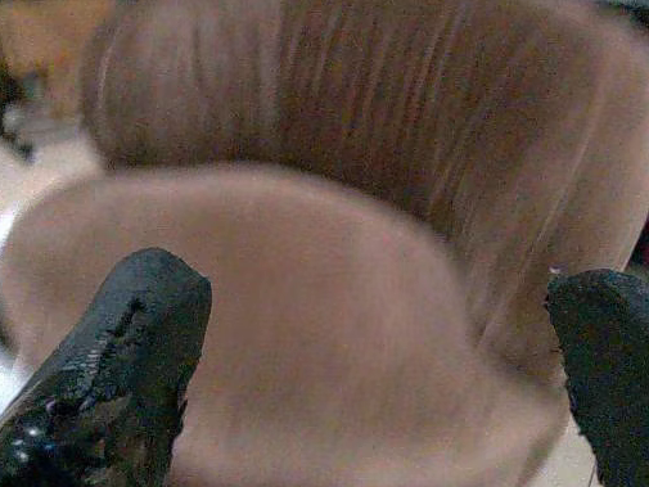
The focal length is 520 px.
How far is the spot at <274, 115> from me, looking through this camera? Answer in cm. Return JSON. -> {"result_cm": 89}
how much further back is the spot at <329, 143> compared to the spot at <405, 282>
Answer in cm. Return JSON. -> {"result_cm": 21}
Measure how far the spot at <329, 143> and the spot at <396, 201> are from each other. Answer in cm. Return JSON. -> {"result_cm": 15}
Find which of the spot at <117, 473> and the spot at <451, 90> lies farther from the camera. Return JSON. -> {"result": "spot at <451, 90>"}
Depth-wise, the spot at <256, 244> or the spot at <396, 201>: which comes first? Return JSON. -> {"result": "spot at <256, 244>"}
